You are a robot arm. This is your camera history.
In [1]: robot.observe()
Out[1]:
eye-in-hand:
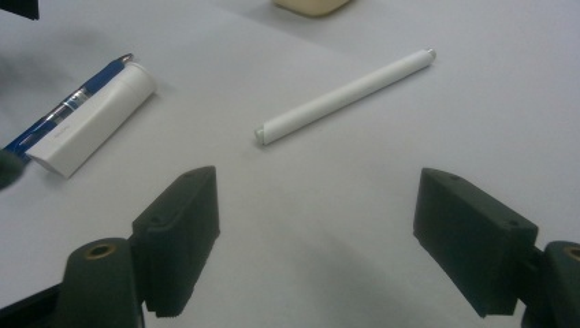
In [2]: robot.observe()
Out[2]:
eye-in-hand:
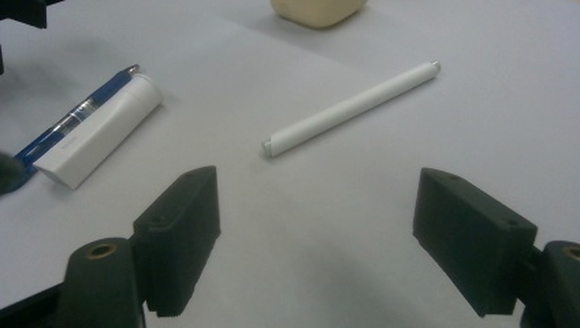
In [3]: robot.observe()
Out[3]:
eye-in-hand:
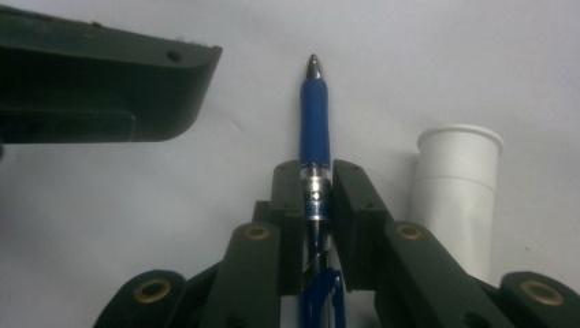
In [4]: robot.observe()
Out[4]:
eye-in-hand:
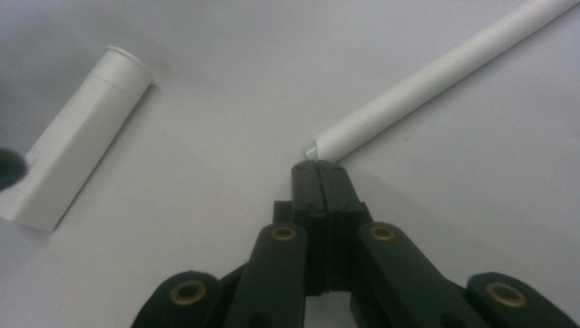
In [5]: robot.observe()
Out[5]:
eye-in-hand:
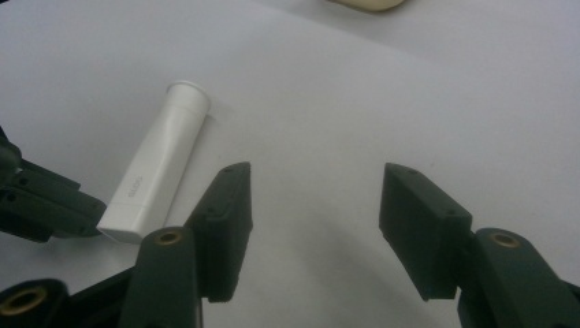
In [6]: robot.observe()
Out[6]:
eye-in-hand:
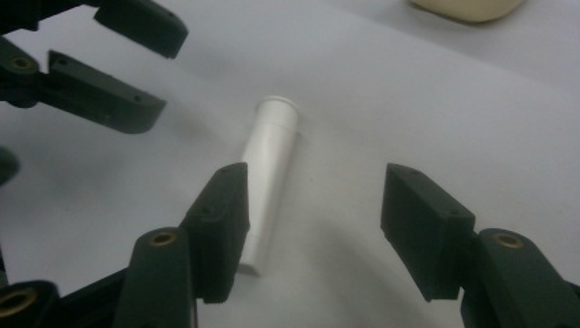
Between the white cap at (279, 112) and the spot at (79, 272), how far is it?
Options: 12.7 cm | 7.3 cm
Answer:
12.7 cm
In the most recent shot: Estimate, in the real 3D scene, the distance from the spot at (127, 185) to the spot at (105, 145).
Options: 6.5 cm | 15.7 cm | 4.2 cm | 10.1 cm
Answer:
4.2 cm
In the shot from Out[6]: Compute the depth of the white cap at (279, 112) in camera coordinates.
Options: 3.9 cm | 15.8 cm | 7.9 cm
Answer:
15.8 cm
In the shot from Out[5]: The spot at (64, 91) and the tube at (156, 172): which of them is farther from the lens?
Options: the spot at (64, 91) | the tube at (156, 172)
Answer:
the spot at (64, 91)
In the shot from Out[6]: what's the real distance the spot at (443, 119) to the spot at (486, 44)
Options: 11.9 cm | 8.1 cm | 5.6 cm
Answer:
8.1 cm
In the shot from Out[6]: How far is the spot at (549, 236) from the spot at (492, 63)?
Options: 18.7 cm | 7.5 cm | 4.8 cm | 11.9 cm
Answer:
11.9 cm
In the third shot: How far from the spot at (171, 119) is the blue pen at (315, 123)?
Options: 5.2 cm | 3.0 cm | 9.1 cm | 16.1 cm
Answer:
5.2 cm
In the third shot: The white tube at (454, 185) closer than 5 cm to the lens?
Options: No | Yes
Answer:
No
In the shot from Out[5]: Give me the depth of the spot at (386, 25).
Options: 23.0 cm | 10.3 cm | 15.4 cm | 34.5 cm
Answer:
23.0 cm
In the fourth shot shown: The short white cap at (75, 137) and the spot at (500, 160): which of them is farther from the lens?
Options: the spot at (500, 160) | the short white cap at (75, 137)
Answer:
the short white cap at (75, 137)
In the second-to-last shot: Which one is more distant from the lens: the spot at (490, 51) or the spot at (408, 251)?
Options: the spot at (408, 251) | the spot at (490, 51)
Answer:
the spot at (490, 51)
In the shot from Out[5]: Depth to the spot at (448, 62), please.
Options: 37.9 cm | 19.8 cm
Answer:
19.8 cm
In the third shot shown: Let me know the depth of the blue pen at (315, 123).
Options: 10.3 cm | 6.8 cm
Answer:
10.3 cm
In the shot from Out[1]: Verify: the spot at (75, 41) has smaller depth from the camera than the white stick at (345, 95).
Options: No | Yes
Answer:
No
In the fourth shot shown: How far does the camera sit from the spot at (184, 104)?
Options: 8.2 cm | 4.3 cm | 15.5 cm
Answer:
15.5 cm
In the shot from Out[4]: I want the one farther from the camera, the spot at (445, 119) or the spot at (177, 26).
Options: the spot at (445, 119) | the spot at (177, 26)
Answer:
the spot at (177, 26)
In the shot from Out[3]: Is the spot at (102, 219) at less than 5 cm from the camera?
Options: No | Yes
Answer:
No
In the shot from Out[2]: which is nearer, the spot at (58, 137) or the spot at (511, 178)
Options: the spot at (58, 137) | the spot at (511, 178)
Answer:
the spot at (511, 178)
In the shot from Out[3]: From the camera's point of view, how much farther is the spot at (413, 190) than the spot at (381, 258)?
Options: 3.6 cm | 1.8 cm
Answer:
3.6 cm
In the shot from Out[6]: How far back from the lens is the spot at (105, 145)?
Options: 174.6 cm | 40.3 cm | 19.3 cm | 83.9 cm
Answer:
19.3 cm
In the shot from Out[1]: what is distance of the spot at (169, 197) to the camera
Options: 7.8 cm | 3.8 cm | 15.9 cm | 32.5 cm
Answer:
7.8 cm
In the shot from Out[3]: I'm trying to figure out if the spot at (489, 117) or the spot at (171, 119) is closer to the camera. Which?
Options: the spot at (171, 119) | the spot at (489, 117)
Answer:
the spot at (171, 119)
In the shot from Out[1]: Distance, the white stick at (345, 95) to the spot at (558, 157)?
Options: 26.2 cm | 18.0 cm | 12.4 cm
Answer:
12.4 cm
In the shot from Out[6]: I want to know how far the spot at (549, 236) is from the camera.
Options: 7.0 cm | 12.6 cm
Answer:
12.6 cm
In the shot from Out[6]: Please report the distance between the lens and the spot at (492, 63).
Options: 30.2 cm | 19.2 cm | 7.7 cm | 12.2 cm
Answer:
19.2 cm
